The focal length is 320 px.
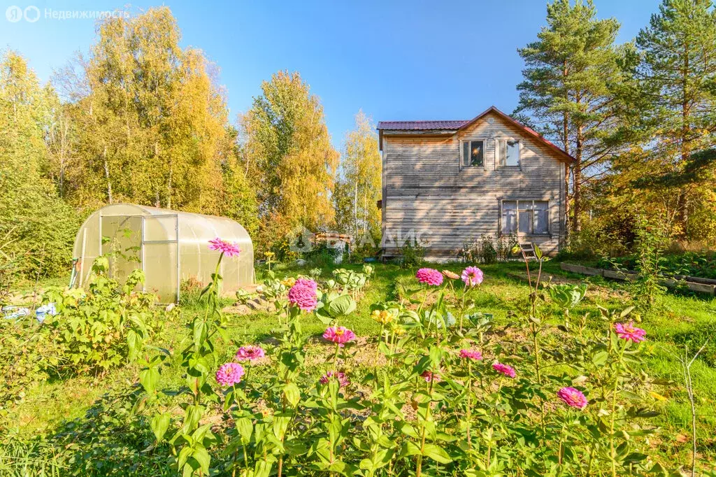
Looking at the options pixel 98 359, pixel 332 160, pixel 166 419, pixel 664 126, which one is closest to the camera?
pixel 166 419

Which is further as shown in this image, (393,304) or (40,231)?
(40,231)

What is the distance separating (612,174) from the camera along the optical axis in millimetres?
17875

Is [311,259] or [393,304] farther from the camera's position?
[311,259]

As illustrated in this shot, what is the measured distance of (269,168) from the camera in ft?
75.0

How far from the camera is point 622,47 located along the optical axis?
18.3 meters

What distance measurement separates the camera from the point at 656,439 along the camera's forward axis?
7.42 feet

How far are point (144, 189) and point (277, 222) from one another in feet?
20.9

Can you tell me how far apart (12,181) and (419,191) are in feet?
49.8

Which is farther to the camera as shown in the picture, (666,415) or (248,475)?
(666,415)

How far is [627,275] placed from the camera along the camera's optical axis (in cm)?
621

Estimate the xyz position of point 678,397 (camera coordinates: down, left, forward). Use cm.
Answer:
(142, -286, 283)

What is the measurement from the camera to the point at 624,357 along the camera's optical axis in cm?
147

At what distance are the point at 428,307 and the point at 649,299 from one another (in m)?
4.93

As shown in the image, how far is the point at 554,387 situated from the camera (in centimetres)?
175

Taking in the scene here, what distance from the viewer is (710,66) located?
13.4 m

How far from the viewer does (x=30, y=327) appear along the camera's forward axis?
2.67 meters

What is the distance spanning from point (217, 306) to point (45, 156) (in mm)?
20385

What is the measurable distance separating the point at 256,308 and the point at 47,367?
3817mm

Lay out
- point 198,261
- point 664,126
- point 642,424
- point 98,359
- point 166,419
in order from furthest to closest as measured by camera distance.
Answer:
point 664,126 → point 198,261 → point 98,359 → point 642,424 → point 166,419

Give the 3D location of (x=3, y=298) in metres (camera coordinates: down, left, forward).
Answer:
(0.47, 2.76, 2.47)

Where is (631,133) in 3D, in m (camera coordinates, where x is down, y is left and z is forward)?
(-4.82, -12.59, 14.59)

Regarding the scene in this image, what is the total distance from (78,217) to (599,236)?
20.3 metres
